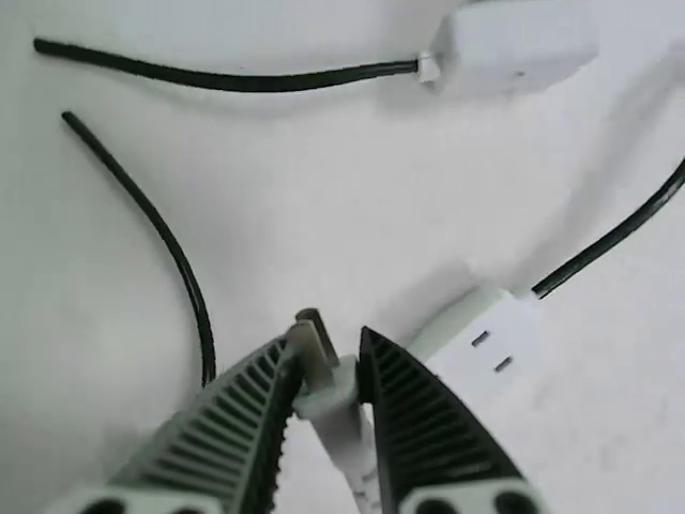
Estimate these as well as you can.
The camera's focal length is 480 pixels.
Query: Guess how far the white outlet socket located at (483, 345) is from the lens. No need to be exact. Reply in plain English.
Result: The depth is 178 mm.
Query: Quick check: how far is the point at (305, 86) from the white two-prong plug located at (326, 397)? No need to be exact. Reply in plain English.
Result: It's about 104 mm.
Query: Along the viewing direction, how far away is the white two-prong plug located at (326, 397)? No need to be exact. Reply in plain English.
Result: Estimated at 116 mm.
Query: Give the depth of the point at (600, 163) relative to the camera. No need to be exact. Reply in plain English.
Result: 178 mm.
